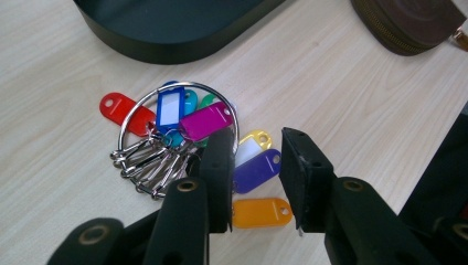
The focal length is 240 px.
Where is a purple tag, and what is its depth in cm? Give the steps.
Pixel: (258, 169)
Edge pixels: (250, 160), (263, 182)
Span in the image = sqrt((263 - 250)^2 + (182 - 160)^2) = 26 px
Physical span ≈ 1.9 cm
Depth = focal length * physical span / span in the image = 240 * 1.9 / 26 = 17.5 cm
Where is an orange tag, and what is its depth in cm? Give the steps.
Pixel: (257, 212)
Edge pixels: (261, 199), (263, 227)
Span in the image = sqrt((263 - 261)^2 + (227 - 199)^2) = 28 px
Physical span ≈ 1.9 cm
Depth = focal length * physical span / span in the image = 240 * 1.9 / 28 = 16.3 cm
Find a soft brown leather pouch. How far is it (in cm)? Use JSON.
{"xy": [410, 24], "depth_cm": 22.5}
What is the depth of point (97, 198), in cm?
16.6
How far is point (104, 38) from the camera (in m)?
0.187
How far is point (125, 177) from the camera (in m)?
0.169
